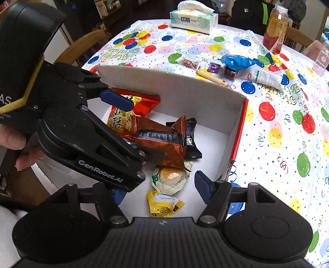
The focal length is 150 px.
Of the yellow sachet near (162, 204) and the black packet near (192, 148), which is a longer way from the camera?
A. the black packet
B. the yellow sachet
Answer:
A
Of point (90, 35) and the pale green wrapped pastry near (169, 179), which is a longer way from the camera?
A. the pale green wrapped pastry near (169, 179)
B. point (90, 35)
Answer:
B
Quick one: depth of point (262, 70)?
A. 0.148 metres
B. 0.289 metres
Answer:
B
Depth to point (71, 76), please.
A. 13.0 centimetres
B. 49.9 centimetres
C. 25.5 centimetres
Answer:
A
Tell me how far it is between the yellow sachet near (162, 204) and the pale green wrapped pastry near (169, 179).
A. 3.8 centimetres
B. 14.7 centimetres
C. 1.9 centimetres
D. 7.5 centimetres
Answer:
A
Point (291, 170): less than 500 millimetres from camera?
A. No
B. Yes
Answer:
B
